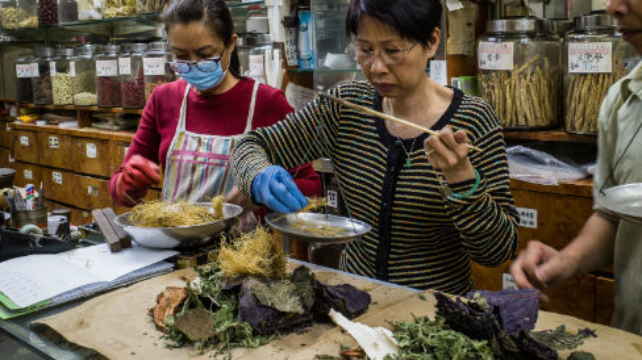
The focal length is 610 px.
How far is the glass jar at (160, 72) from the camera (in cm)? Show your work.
Edge pixels: (164, 42), (145, 102)
Real size ≈ 41.1 cm
Size in the image = √((164 - 145)² + (102 - 42)²) = 63 px
Distance = focal length × real size / size in the image = 610 × 41.1 / 63 = 398.0 cm
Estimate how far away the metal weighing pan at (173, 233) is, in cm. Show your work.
Edge pixels: (118, 224), (242, 211)
Real size ≈ 36.7 cm
Size in the image = √((242 - 118)² + (224 - 211)²) = 125 px
Distance = focal length × real size / size in the image = 610 × 36.7 / 125 = 179.1 cm
